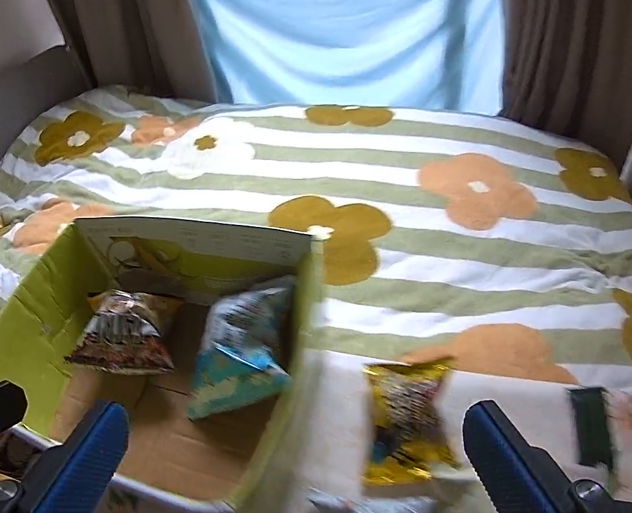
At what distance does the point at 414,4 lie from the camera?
1155 millimetres

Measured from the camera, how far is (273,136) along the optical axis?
1.09 metres

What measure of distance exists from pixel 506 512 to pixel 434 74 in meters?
1.50

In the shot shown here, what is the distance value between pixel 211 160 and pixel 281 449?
0.91 metres

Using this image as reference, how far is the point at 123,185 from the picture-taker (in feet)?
3.27

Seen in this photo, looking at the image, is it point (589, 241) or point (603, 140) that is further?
point (603, 140)

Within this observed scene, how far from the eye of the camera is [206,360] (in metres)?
0.34

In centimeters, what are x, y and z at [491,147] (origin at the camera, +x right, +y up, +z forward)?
(48.1, 30.4, 99.8)

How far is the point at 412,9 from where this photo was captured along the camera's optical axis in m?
1.17

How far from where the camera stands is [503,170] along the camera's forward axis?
3.057 feet

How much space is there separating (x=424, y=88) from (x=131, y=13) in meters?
1.16

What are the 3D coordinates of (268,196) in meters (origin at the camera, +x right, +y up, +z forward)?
(-0.109, 0.139, 0.918)

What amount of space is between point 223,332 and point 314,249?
0.357 feet

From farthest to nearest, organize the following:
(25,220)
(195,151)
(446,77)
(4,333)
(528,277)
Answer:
(446,77), (195,151), (25,220), (528,277), (4,333)

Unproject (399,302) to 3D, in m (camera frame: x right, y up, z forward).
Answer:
(0.146, -0.078, 0.688)

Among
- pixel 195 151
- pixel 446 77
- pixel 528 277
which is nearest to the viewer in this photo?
pixel 528 277

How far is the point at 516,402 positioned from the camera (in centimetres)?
35.3

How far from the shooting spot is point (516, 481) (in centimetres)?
7.4

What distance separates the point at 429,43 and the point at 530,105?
409mm

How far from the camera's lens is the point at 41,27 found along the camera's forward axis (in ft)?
3.65

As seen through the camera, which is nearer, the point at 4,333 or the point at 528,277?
the point at 4,333

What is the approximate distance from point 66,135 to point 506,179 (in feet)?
4.33

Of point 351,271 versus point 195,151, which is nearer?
point 351,271
